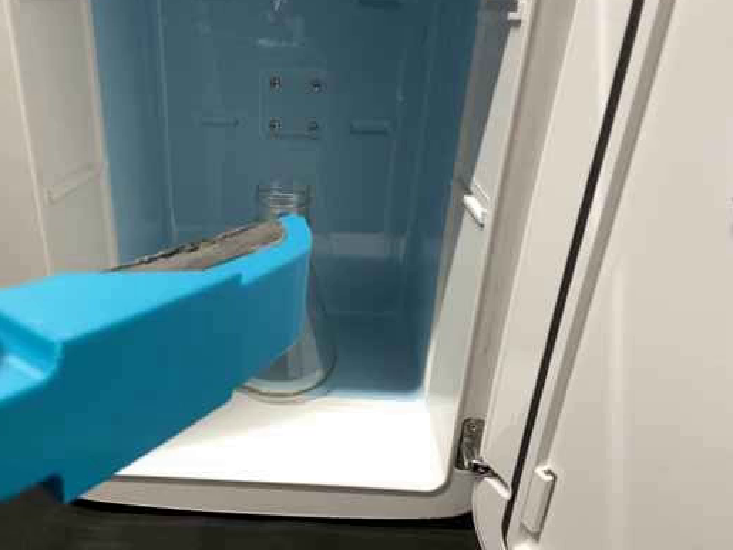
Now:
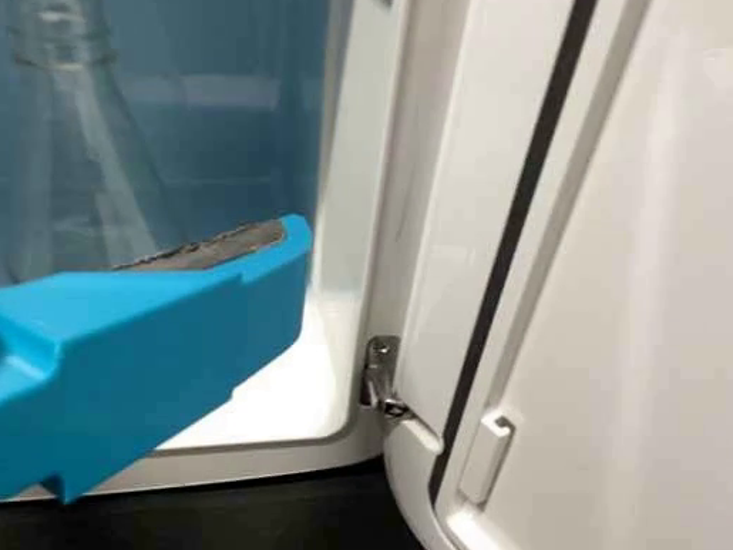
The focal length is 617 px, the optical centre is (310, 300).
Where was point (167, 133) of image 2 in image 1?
[322, 275]
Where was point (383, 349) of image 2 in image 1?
[473, 429]
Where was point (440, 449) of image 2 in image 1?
[509, 496]
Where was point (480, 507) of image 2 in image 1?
[536, 538]
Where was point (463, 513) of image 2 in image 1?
[525, 544]
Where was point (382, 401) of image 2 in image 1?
[471, 462]
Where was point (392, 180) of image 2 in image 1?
[481, 315]
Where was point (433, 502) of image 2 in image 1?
[504, 537]
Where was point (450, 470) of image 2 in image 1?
[515, 510]
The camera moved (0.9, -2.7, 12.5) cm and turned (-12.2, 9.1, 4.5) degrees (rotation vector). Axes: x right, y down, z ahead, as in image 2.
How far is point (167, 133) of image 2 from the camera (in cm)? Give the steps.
Same point in image 1: (322, 275)
Lens distortion: small
Without the rotation = (322, 275) rotated by (12.2, -9.1, -4.5) degrees = (215, 142)
Disparity in x = 215 - 167 = 48 px
Pixels from centre = 215 - 310 = -95 px
Depth = (focal length × move right - pixels from centre × move ahead) / disparity = (617 × 0.9 - (-95) × 12.5) / 48 = (555.3 - (-1187.5)) / 48 = 1742.8 / 48 = 36.3 cm
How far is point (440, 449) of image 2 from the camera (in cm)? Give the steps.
Same point in image 1: (509, 496)
Lens distortion: small
Without the rotation = (509, 496) rotated by (12.2, -9.1, -4.5) degrees = (408, 343)
Disparity in y = 343 - 449 = -106 px
Pixels from centre = 343 - 300 = 43 px
Depth = (focal length × move down - pixels from centre × move ahead) / disparity = (617 × (-2.7) - 43 × 12.5) / (-106) = (-1665.9 - 537.5) / (-106) = -2203.4 / (-106) = 20.8 cm
